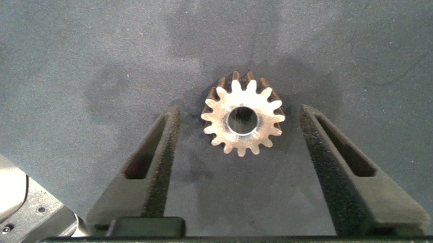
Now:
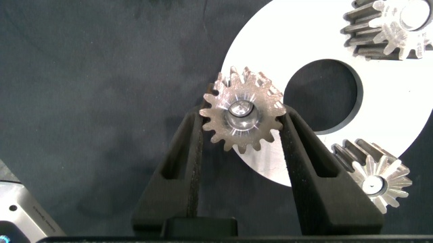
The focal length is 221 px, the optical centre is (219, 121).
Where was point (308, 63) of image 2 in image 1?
out of view
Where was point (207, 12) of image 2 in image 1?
out of view
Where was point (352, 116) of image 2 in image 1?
out of view
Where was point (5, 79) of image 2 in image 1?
out of view
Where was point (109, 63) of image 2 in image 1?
out of view
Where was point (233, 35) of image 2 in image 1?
out of view
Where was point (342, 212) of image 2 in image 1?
on the gripper
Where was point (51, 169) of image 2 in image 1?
out of view
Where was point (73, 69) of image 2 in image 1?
out of view
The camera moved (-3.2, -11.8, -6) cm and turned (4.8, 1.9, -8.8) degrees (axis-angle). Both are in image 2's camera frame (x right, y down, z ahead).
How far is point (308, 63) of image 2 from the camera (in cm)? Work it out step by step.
Match in image 1: out of view, so can't triangulate
Estimated depth ≈ 14.2 cm
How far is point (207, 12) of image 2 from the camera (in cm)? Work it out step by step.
Match in image 1: out of view, so can't triangulate
Estimated depth ≈ 13.9 cm
